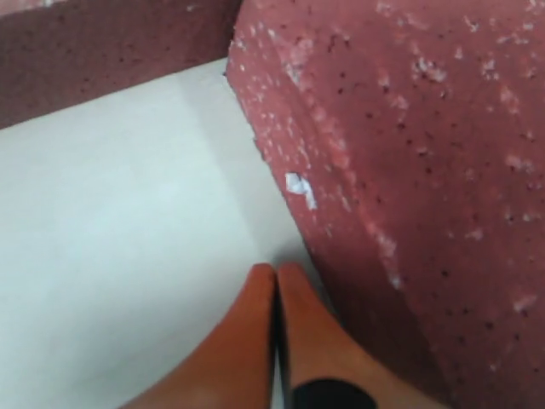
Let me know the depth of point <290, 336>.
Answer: About 80 millimetres
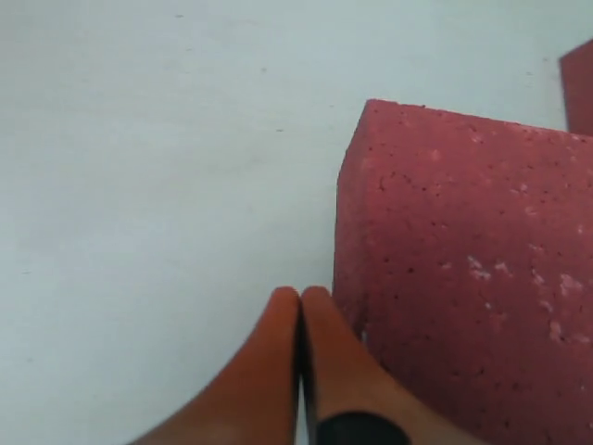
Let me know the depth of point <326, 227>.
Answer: About 251 millimetres
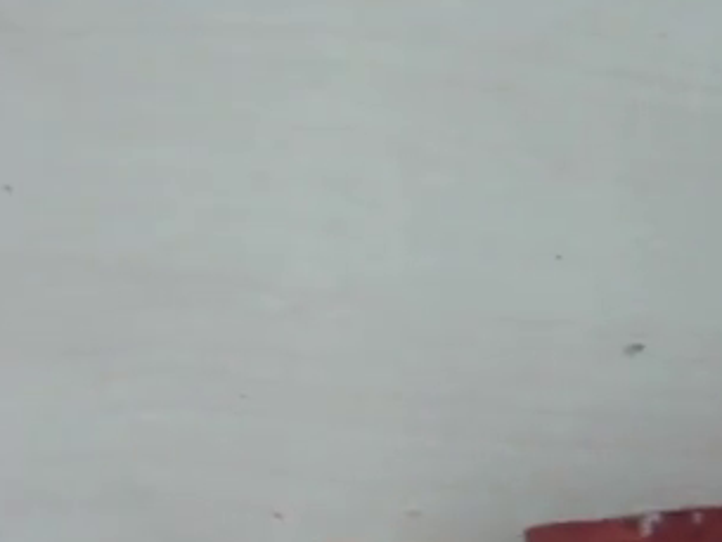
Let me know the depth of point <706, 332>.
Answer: About 193 millimetres
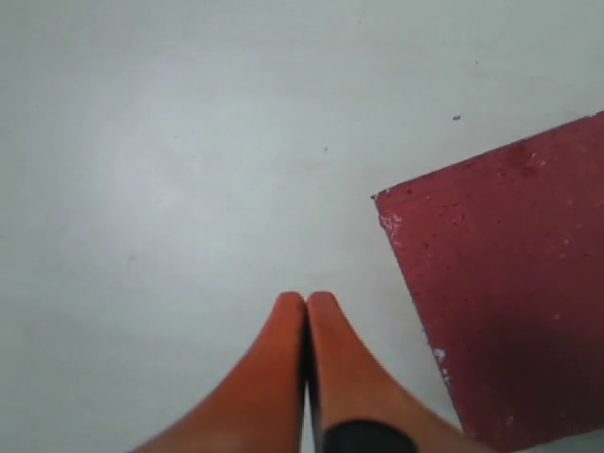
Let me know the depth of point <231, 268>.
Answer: About 265 millimetres
